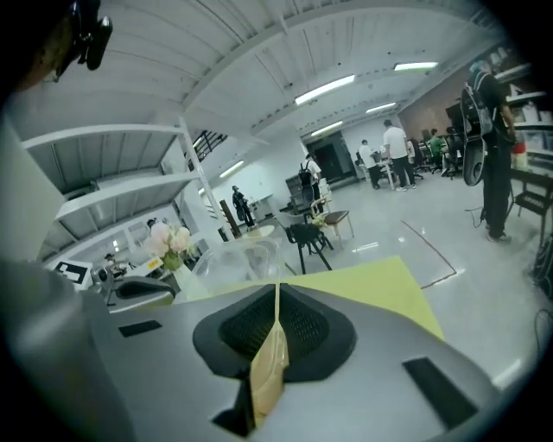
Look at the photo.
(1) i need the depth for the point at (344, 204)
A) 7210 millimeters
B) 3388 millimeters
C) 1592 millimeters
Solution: B
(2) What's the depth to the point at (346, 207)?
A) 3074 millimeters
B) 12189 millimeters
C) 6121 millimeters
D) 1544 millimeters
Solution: A
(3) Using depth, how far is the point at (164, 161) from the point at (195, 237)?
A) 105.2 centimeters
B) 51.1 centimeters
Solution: A
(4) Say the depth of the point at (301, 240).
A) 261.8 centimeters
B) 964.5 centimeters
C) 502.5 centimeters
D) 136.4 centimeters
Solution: D
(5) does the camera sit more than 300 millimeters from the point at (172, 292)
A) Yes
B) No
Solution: B
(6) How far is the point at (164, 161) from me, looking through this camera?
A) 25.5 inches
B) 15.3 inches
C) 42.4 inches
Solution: C
